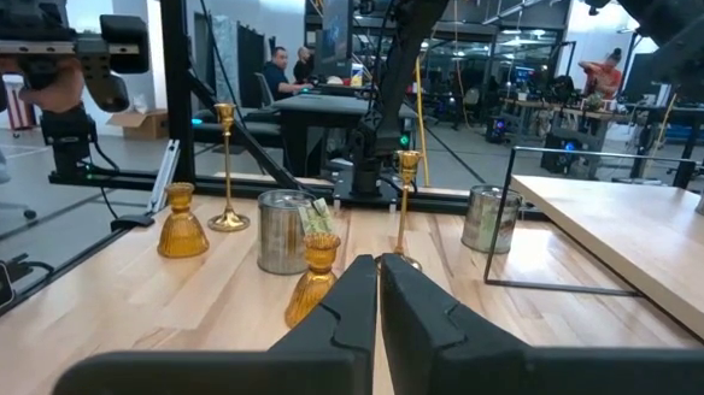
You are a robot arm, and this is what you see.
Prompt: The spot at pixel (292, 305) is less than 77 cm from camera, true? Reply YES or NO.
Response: YES

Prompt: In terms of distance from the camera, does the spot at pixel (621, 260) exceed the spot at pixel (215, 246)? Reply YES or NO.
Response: NO

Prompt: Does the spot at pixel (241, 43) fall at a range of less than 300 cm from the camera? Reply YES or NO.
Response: NO

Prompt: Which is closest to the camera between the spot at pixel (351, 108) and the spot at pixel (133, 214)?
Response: the spot at pixel (133, 214)

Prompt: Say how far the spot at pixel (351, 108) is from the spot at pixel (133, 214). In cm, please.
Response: roughly 74.2 cm

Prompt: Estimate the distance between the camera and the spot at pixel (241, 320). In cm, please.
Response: roughly 39.9 cm

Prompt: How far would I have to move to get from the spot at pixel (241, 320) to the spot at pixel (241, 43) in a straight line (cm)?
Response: roughly 534.8 cm

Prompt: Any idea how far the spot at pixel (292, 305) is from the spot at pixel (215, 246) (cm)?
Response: roughly 21.3 cm

